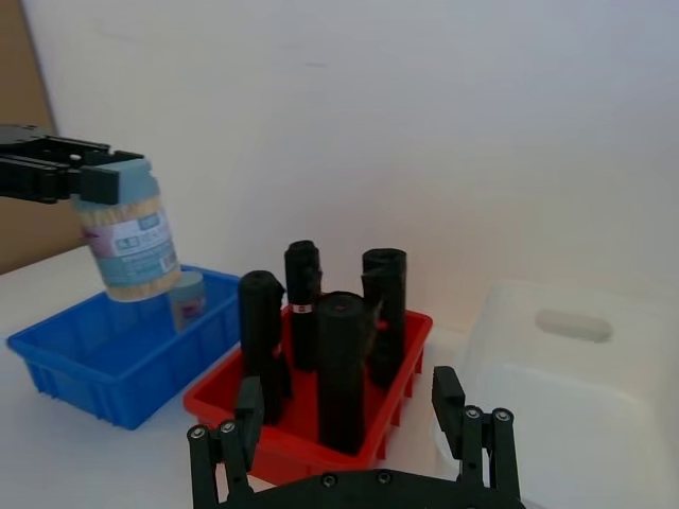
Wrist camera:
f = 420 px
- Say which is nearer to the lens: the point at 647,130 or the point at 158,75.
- the point at 647,130
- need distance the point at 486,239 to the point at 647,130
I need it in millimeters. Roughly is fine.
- 199 mm
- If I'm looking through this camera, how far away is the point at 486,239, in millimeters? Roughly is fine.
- 535 mm
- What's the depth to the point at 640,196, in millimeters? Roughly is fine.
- 444 mm
